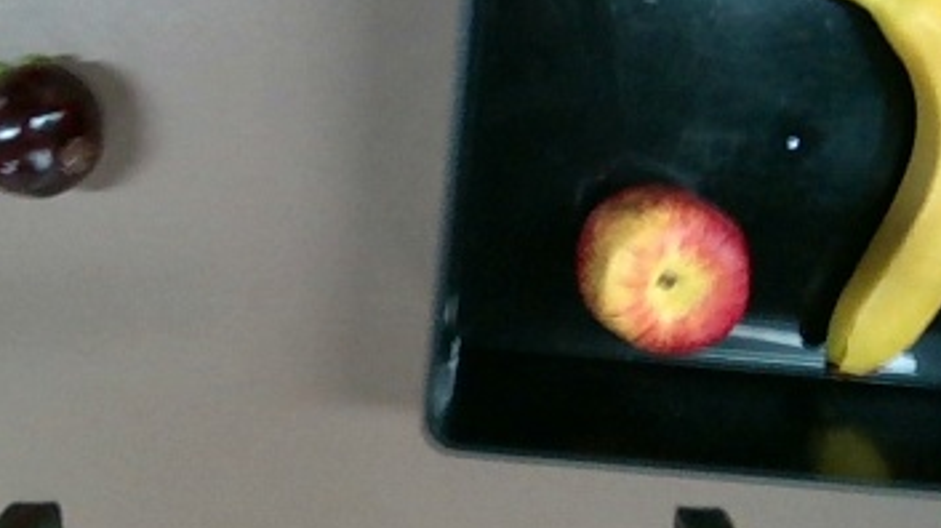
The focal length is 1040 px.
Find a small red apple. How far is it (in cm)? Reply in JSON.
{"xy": [665, 254], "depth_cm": 43.1}
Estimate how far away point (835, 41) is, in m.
0.474
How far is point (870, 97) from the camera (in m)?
0.479
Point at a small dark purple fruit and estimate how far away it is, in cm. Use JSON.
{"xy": [35, 121], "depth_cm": 44.2}
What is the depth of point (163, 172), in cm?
49.6
